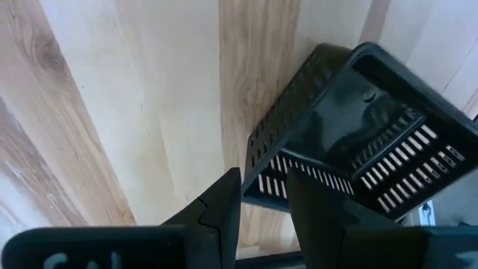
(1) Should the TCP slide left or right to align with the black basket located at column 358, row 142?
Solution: Right
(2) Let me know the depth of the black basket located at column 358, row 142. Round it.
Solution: 22cm
